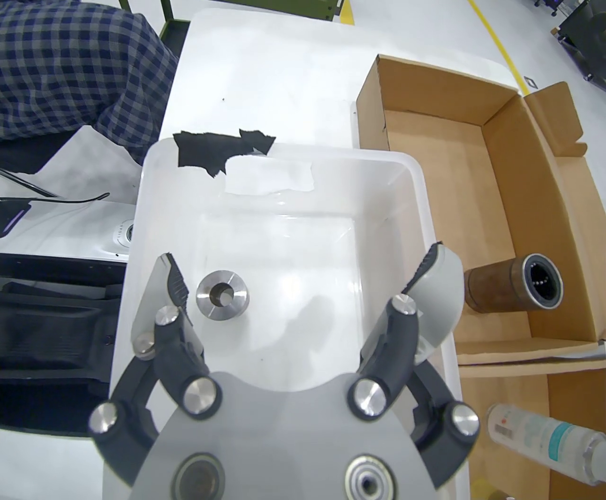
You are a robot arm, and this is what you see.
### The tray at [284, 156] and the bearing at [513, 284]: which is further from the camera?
My answer is the bearing.

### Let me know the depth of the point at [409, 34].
I'd say 146.7 centimetres.

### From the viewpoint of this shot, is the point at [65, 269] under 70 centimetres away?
Yes.

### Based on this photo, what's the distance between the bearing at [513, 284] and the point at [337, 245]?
It's about 16.7 centimetres.

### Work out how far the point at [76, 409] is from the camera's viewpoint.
40.9 centimetres from the camera.

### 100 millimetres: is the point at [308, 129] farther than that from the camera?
Yes.

